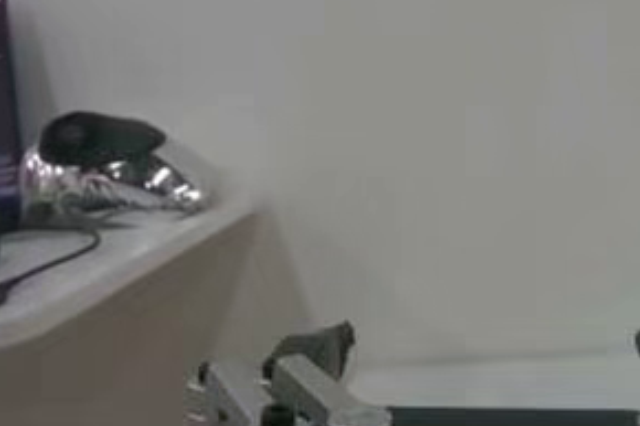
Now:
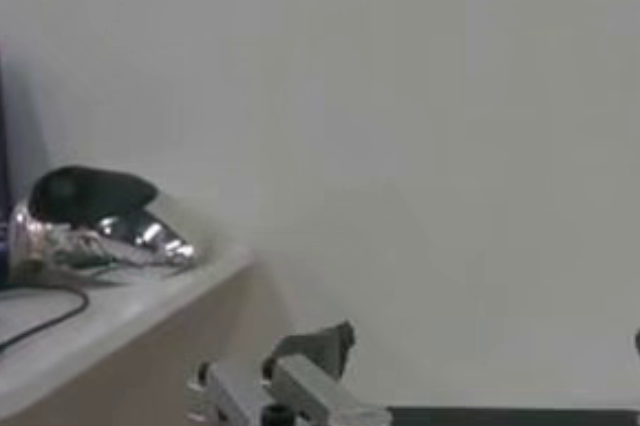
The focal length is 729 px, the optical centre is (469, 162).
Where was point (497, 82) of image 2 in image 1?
[503, 32]
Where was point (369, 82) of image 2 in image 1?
[375, 31]
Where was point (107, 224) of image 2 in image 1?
[115, 167]
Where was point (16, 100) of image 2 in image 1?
[24, 46]
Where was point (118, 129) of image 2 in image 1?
[125, 75]
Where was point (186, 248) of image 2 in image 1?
[193, 192]
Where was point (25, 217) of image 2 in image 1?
[35, 162]
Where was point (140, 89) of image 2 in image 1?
[147, 36]
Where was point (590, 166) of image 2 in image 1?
[593, 117]
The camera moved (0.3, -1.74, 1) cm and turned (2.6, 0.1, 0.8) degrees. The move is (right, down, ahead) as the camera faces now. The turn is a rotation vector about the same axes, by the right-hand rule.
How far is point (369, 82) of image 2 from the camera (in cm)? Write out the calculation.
In image 1: (375, 31)
Lens distortion: small
With the camera's turn undone = (375, 31) rotated by (-2.6, -0.1, -0.8) degrees = (373, 66)
Parallax in y = 66 - 82 = -16 px
Pixels from centre = 66 - 162 = -96 px
Depth = (focal length · move down - pixels from centre · move ahead) / parallax = (729 · (-1.74) - (-96) · 1) / (-16) = (-1268.46 - (-96)) / (-16) = -1172.46 / (-16) = 73.3 cm
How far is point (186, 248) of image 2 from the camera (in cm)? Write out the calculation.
In image 1: (193, 192)
Lens distortion: small
With the camera's turn undone = (193, 192) rotated by (-2.6, -0.1, -0.8) degrees = (191, 229)
Parallax in y = 229 - 248 = -19 px
Pixels from centre = 229 - 162 = 67 px
Depth = (focal length · move down - pixels from centre · move ahead) / parallax = (729 · (-1.74) - 67 · 1) / (-19) = (-1268.46 - 67) / (-19) = -1335.46 / (-19) = 70.3 cm
